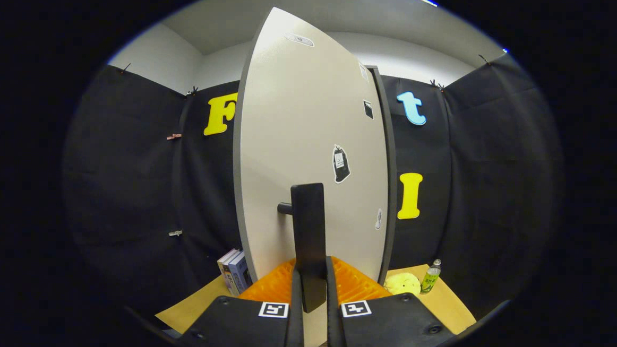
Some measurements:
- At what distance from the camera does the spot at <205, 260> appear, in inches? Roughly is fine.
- 33 inches
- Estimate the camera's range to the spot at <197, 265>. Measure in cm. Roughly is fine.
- 81 centimetres
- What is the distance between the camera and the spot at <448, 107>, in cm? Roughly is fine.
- 82 centimetres
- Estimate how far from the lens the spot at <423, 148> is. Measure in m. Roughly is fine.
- 0.86 metres
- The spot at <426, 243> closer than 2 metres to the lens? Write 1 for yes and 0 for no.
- 1
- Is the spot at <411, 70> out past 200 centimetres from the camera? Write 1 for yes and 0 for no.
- 0
